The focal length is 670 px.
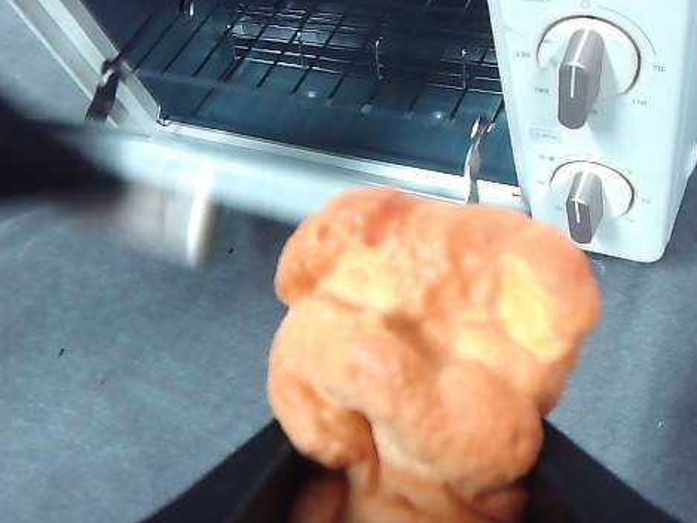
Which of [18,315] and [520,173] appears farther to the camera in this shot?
[18,315]

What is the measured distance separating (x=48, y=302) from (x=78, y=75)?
156mm

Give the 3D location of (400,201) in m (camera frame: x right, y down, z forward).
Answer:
(0.008, -0.010, 0.108)

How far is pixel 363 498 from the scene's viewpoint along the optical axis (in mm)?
97

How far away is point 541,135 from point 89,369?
0.314 meters

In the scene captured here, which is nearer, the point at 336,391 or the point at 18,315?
the point at 336,391

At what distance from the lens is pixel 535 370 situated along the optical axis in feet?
0.311

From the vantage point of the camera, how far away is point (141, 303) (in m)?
0.455

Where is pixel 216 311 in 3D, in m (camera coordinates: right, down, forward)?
(-0.083, 0.031, 0.431)

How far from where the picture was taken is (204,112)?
0.488 metres

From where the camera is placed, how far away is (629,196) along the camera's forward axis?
0.283 metres

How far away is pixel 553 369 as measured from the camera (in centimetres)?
9.6

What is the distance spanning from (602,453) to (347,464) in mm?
248

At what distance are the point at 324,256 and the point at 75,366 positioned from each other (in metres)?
0.384

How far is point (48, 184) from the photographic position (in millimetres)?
213

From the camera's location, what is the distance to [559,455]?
9.5cm

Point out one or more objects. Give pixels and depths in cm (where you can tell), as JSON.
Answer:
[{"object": "bread", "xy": [421, 336], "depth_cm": 9.6}, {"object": "wire rack", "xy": [333, 55]}]

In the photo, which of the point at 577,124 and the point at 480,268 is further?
the point at 577,124
